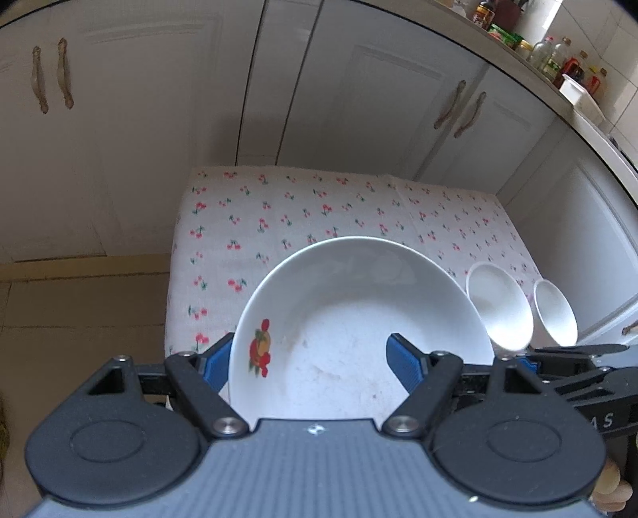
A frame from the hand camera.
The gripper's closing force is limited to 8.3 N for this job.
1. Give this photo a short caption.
Gripper over white dishes in a kitchen
2. depth check: the white plate at (x=358, y=319) vs the spot at pixel (x=136, y=312), which is farther
spot at pixel (x=136, y=312)
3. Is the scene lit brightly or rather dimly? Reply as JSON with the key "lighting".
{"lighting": "rather dim"}
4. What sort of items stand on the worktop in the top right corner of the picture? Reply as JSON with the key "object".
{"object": "bottles and jars"}
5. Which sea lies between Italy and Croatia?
The Adriatic Sea lies between Italy and Croatia.
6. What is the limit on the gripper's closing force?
8.3 N
